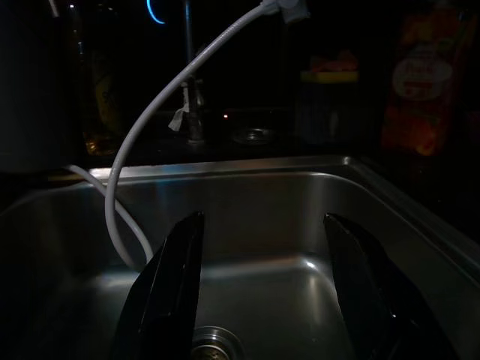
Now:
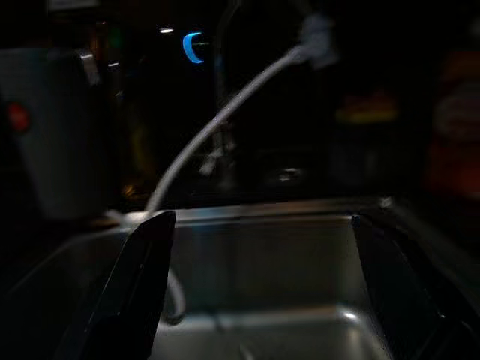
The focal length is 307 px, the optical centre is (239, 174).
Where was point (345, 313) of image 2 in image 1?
[305, 262]
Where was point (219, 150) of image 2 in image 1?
[186, 106]
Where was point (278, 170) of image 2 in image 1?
[245, 129]
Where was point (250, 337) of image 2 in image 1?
[217, 288]
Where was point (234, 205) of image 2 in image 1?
[202, 162]
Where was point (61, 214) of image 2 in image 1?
[17, 167]
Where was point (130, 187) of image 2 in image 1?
[95, 142]
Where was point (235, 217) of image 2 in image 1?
[203, 172]
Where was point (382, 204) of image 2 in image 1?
[343, 162]
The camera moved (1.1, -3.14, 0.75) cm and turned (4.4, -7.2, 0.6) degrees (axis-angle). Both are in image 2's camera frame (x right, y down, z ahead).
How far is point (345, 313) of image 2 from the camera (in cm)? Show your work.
Match in image 1: (305, 262)
Lens distortion: small
Corrected for the turn = (305, 262) rotated by (-4.4, 7.2, -0.6) degrees = (350, 291)
Disparity in y = 291 − 313 = -22 px
Pixels from centre = 291 − 174 = 117 px
Depth = (focal length × move down − pixels from centre × move ahead) / disparity = (307 × (-3.14) − 117 × 0.75) / (-22) = (-963.98 − 87.75) / (-22) = -1051.73 / (-22) = 47.8 cm
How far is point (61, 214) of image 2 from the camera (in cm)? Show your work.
Match in image 1: (17, 167)
Lens distortion: small
Corrected for the turn = (17, 167) rotated by (-4.4, 7.2, -0.6) degrees = (71, 192)
Disparity in y = 192 − 214 = -22 px
Pixels from centre = 192 − 174 = 18 px
Depth = (focal length × move down − pixels from centre × move ahead) / disparity = (307 × (-3.14) − 18 × 0.75) / (-22) = (-963.98 − 13.5) / (-22) = -977.48 / (-22) = 44.4 cm
